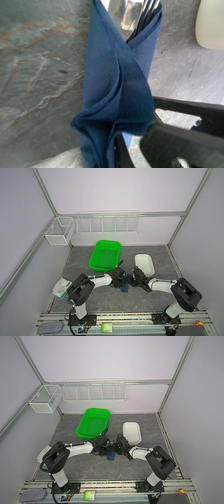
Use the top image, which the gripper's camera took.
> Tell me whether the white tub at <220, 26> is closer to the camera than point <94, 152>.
no
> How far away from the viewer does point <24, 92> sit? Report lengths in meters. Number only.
0.061
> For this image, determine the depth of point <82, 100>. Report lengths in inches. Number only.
3.2
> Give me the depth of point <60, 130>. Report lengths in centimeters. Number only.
8.1
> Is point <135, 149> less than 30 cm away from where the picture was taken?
yes
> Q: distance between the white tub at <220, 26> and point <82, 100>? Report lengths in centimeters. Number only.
18.1
